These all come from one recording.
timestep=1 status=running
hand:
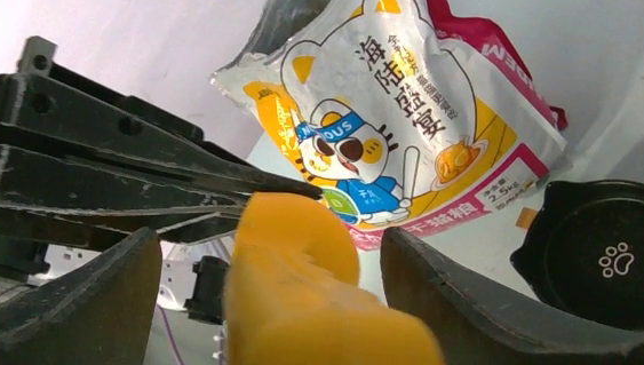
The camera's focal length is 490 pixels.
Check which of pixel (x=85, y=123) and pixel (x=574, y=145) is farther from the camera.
Pixel (x=574, y=145)
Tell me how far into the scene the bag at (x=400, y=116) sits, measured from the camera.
45.3 cm
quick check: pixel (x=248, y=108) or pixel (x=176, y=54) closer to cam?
Pixel (x=248, y=108)
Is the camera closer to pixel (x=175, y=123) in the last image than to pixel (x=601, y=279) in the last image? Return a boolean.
True
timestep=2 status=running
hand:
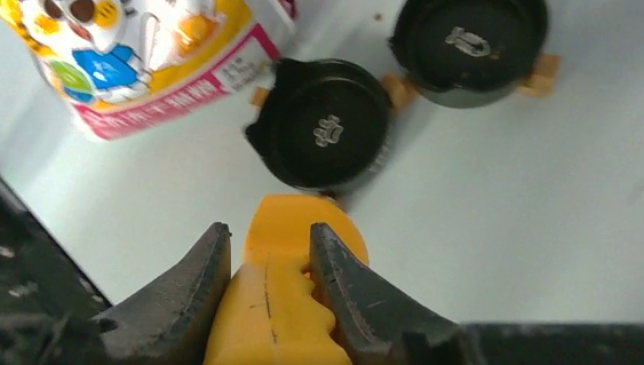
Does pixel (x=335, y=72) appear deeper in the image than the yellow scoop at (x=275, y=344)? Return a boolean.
True
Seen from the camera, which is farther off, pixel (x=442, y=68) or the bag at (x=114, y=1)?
Pixel (x=442, y=68)
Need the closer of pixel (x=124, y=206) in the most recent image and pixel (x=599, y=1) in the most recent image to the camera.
Pixel (x=599, y=1) in the most recent image
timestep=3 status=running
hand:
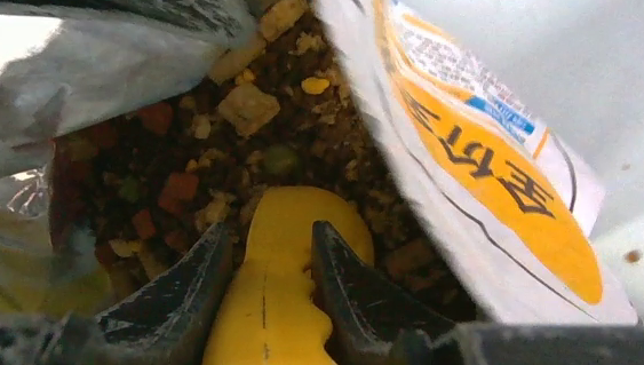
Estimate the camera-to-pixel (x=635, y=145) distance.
35.2 cm
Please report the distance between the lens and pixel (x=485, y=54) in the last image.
36.8 cm
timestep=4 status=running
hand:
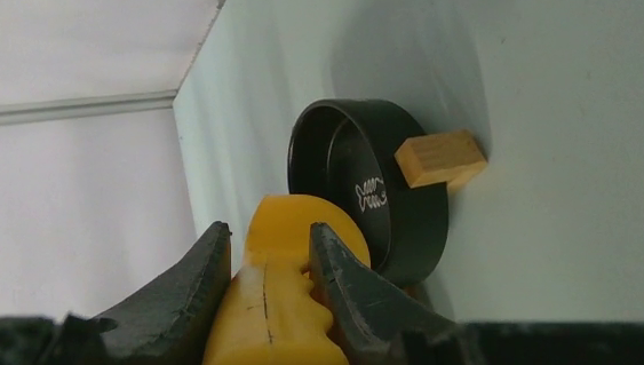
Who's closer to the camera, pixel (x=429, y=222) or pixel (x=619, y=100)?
Pixel (x=619, y=100)
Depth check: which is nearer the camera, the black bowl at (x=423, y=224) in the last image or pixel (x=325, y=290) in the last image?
Pixel (x=325, y=290) in the last image
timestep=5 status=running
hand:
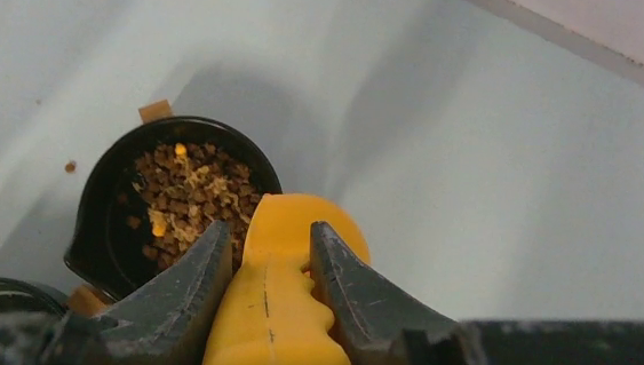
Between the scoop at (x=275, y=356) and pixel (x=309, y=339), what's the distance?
0.7 cm
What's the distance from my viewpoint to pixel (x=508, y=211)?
38.0 cm
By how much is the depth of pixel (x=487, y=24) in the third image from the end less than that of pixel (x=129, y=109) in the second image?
10.3 cm
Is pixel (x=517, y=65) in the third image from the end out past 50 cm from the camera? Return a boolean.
False
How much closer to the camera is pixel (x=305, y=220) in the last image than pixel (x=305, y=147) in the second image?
33.3 cm
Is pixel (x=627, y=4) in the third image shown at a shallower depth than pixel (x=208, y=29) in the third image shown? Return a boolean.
False
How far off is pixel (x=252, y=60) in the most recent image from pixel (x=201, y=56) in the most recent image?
4.0 cm
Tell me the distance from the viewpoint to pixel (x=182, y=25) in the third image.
10.3 cm
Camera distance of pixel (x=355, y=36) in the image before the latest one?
35.5 cm
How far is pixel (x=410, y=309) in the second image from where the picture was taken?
8.5 cm
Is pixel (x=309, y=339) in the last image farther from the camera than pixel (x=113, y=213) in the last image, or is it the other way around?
Pixel (x=113, y=213) in the last image
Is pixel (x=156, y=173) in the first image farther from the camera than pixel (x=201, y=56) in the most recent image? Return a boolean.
False
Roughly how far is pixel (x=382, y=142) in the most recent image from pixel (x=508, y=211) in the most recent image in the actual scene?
10.5 cm
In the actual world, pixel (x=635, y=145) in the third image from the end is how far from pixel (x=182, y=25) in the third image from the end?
34.5 cm
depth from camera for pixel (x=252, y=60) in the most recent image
38.3 cm
